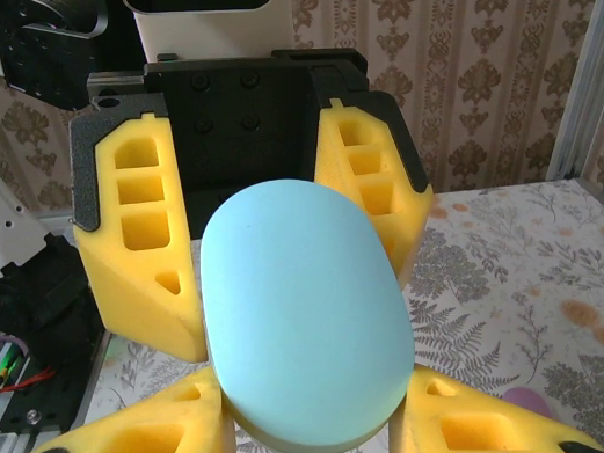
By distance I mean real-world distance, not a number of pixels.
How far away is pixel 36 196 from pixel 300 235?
808 mm

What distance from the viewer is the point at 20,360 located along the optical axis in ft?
1.719

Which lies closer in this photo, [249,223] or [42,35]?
[249,223]

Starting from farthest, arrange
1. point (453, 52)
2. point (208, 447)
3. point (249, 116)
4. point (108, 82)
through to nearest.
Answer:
point (453, 52), point (249, 116), point (108, 82), point (208, 447)

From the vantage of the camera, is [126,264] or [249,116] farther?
[249,116]

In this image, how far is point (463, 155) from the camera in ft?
2.581

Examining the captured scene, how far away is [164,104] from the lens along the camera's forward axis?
5.11 inches

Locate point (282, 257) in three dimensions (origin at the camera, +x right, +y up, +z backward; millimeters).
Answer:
(-4, -6, -92)

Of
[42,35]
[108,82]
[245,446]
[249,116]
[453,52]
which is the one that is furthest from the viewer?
[453,52]

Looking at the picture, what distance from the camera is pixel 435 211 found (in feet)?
2.290

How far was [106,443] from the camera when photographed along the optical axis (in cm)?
6.5

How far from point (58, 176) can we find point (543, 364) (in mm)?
747

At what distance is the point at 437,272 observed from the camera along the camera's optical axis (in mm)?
588

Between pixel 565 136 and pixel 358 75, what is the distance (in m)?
0.756

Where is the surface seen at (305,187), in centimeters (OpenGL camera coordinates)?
(0.1, 0.9, -10.5)

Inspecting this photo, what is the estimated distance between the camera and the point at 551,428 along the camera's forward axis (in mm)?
66

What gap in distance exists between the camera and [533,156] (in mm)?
799

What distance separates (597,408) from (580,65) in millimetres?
531

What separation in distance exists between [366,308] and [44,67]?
21.8 centimetres

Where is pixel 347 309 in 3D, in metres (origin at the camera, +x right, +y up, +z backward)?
(0.009, -0.016, -0.087)

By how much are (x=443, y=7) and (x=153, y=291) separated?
26.73 inches

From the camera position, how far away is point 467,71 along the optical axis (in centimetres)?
70.0

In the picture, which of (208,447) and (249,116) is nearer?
(208,447)
